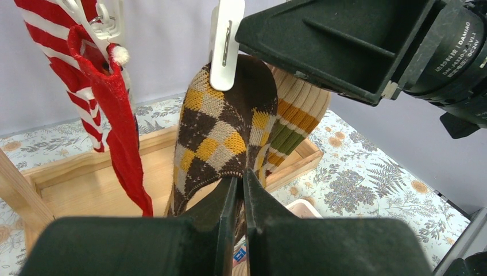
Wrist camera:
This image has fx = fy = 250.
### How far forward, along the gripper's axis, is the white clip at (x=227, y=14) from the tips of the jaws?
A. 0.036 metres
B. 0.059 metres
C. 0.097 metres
B. 0.059 metres

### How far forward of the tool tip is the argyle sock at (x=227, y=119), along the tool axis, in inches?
0.8 inches

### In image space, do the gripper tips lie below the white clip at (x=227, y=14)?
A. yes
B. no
A. yes

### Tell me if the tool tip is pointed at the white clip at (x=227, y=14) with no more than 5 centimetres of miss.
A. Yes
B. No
B. No

